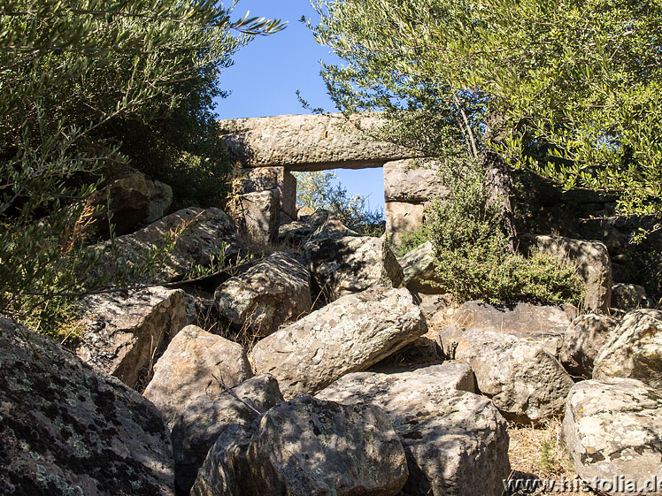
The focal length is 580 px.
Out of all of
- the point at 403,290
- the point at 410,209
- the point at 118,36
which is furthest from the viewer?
the point at 410,209

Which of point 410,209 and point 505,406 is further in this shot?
point 410,209

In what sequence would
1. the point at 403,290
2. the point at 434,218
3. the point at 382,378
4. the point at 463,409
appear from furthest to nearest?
the point at 434,218, the point at 403,290, the point at 382,378, the point at 463,409

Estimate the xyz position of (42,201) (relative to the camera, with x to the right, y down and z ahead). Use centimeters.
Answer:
(-176, -29, 357)

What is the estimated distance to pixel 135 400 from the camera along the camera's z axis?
4793 millimetres

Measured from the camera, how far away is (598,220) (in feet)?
41.4

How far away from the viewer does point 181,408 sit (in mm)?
6021

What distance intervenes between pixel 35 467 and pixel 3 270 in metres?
1.32

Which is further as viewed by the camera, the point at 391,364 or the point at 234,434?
the point at 391,364

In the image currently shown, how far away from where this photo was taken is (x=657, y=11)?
6.43m

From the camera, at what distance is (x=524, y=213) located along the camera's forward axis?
1255 centimetres

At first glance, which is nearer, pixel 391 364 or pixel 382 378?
pixel 382 378

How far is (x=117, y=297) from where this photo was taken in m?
7.10

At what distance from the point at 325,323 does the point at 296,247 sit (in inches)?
220

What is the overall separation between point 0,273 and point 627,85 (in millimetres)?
6563

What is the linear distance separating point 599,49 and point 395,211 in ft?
27.4

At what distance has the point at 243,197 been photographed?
12450 mm

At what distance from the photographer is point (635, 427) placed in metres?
5.29

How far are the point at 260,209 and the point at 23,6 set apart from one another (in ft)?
28.8

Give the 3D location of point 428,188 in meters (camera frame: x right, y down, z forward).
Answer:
(2.31, -1.40, 13.77)

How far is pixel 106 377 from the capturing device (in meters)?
4.81

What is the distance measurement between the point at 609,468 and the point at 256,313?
4970 millimetres

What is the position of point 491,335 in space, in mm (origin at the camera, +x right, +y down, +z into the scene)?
(2049, 1117, 7436)
